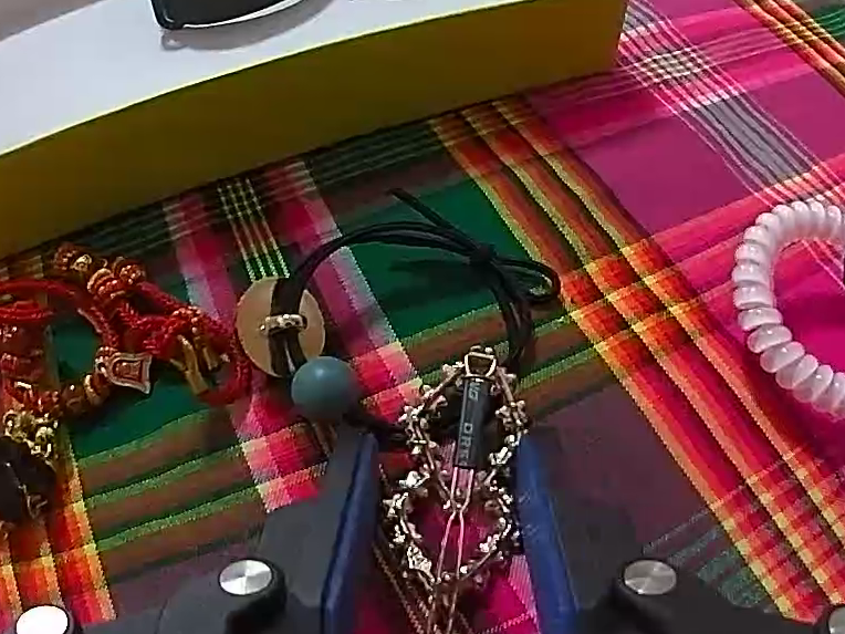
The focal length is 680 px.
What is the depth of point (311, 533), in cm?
8.9
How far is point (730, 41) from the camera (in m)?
0.222
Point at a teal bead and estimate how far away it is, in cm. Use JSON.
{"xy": [326, 388], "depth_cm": 12.8}
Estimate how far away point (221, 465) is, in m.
0.127
